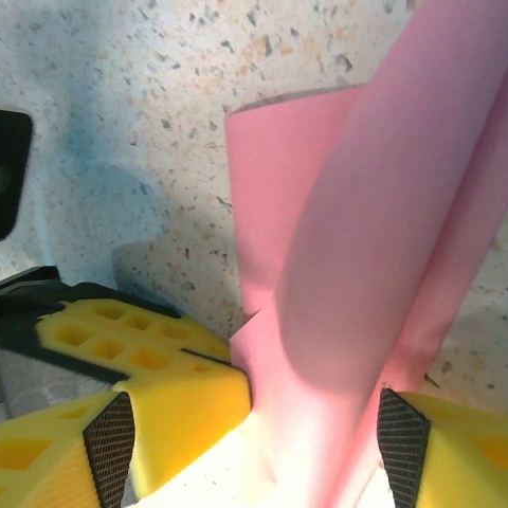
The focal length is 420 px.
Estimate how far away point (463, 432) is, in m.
0.069
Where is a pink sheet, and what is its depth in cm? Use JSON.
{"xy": [374, 191], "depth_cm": 8.3}
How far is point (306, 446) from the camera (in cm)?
11.2
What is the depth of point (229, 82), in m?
0.111
